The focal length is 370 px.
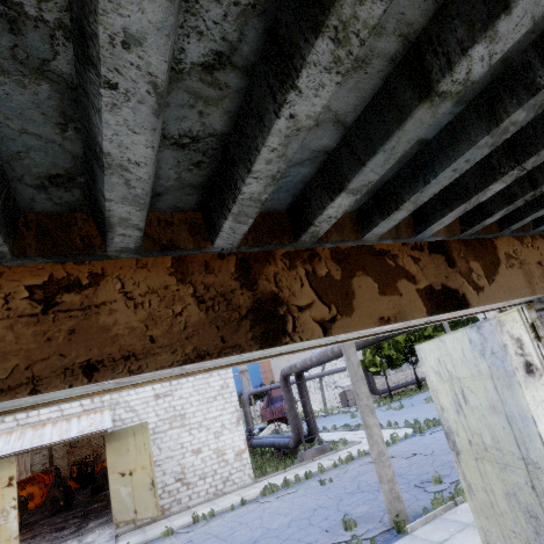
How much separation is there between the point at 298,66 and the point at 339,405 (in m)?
57.2

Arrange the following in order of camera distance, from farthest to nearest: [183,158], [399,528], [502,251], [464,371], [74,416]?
[74,416]
[399,528]
[464,371]
[502,251]
[183,158]

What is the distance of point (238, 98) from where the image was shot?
1.38 metres

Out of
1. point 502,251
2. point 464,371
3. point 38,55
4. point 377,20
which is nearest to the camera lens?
point 377,20

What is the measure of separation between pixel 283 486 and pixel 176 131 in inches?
688

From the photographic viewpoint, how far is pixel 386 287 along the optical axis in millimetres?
2584

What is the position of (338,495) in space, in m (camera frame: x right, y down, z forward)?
(2.36, 7.90, 12.66)

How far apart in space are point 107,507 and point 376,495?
17353mm

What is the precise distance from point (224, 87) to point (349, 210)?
1.35 metres

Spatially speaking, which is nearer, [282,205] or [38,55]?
[38,55]

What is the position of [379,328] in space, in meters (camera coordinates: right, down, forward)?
(0.77, 0.40, 2.55)

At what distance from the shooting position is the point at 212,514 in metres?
14.7

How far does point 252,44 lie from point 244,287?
1282 millimetres

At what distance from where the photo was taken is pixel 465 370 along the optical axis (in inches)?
188

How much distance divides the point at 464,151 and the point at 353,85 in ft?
2.37

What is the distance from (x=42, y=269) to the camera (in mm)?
1856

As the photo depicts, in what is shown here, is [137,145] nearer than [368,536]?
Yes

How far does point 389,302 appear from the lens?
8.32 ft

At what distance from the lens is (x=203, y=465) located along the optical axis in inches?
731

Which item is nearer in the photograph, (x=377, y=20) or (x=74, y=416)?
(x=377, y=20)

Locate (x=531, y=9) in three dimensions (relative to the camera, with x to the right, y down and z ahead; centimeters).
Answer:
(77, -78, 106)

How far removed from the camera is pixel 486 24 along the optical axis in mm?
1099

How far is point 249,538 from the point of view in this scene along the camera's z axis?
36.3ft
